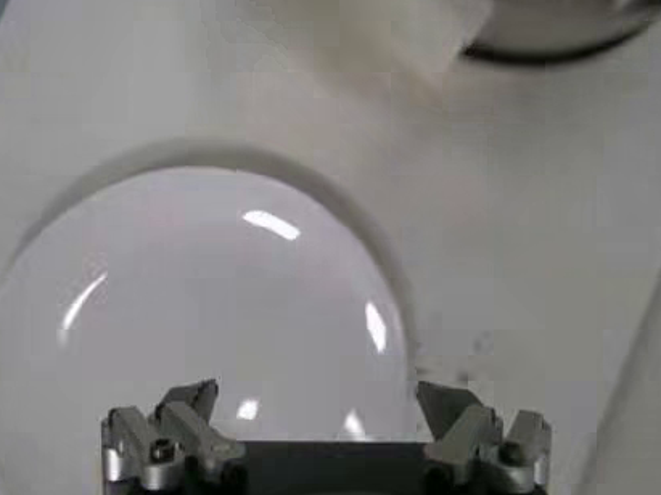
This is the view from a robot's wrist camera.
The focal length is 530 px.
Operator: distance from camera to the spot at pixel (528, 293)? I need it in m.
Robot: ~0.484 m.
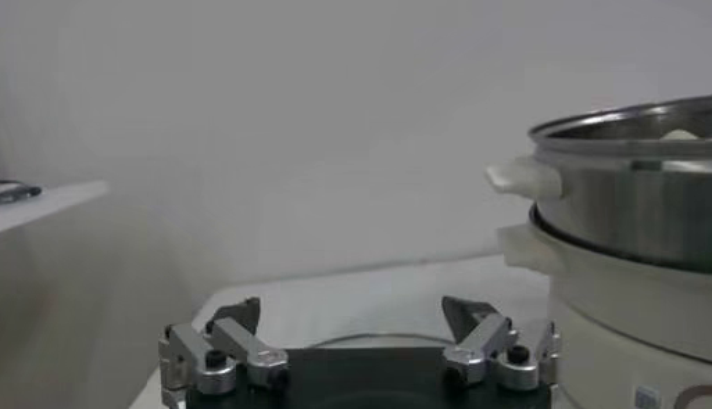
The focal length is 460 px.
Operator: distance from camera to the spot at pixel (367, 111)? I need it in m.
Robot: ~0.688 m.
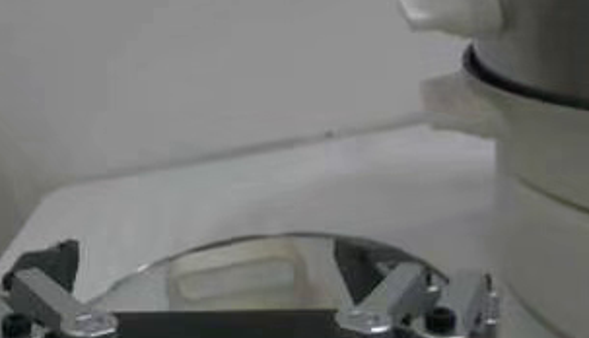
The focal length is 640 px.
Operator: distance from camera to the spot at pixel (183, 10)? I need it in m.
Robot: ~0.694 m.
